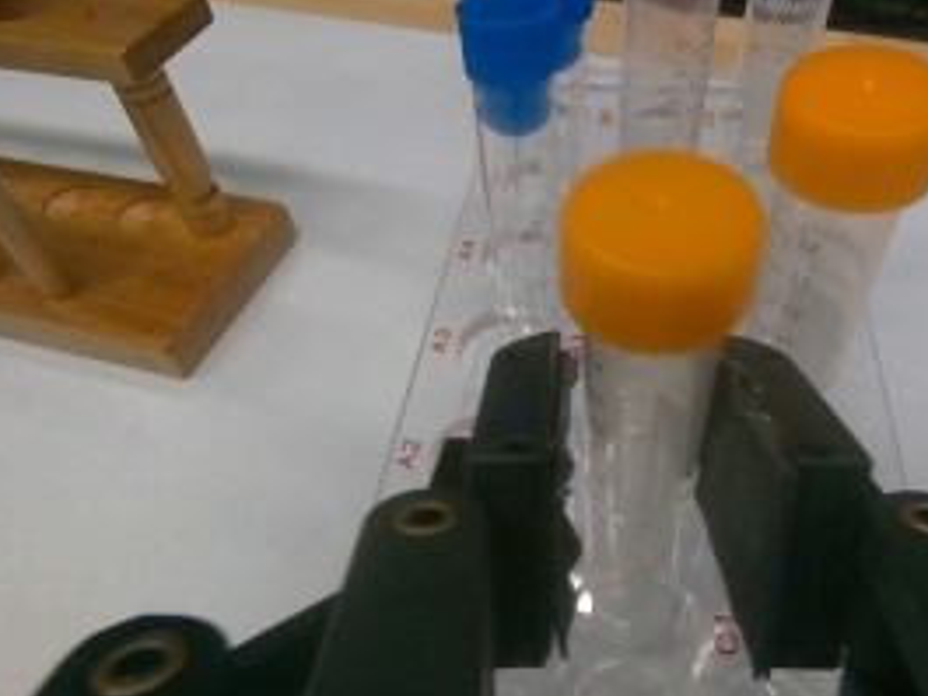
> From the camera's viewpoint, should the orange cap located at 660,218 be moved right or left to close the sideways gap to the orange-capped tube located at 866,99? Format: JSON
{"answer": "right"}
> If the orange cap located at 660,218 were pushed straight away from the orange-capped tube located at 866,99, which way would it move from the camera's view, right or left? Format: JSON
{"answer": "left"}
